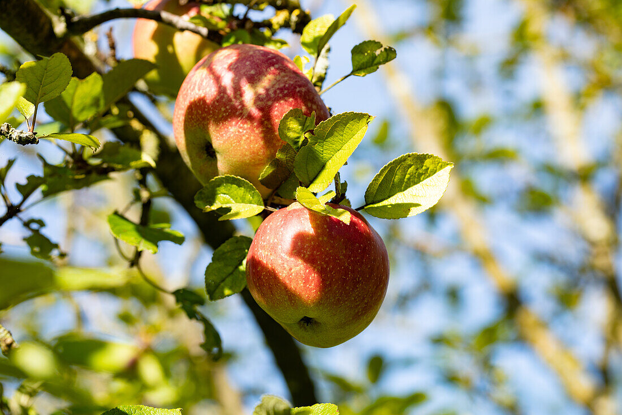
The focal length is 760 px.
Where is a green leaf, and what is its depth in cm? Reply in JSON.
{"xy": [407, 185], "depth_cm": 38.2}
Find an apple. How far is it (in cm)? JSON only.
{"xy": [238, 110], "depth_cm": 39.4}
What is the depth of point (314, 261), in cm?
36.5
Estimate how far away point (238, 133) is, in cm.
39.2
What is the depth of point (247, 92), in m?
0.395
